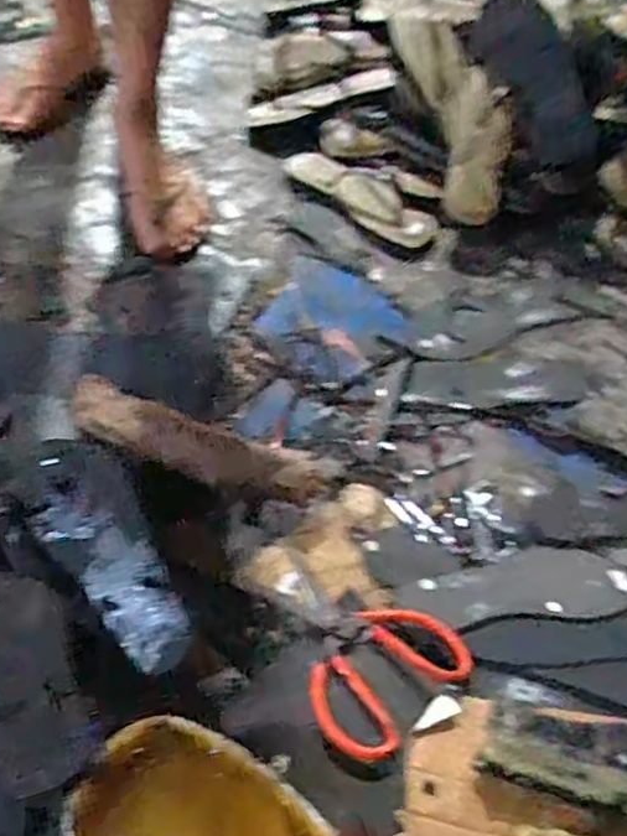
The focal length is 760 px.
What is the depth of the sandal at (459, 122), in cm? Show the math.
Endpoints: (412, 10), (481, 226)
True span ≈ 30.5 cm
Span in pixels = √((481 - 412)² + (226 - 10)²) = 227 px
Distance from the camera = focal length × true span / span in pixels = 760 × 30.5 / 227 = 102.1 cm
